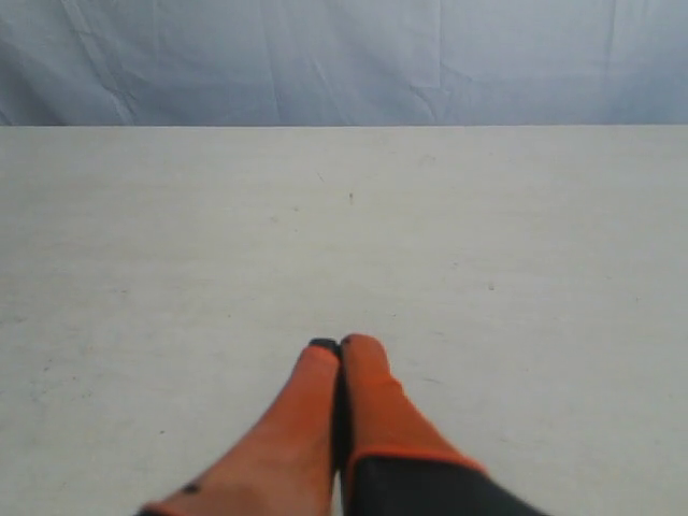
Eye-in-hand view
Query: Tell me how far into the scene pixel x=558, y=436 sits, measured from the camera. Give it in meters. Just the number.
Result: 0.308
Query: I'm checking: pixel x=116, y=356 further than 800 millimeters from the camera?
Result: No
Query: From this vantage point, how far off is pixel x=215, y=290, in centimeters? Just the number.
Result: 43.2
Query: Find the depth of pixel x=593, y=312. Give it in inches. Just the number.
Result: 15.4
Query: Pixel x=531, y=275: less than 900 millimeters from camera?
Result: Yes
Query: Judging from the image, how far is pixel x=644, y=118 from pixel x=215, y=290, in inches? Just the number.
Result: 27.4
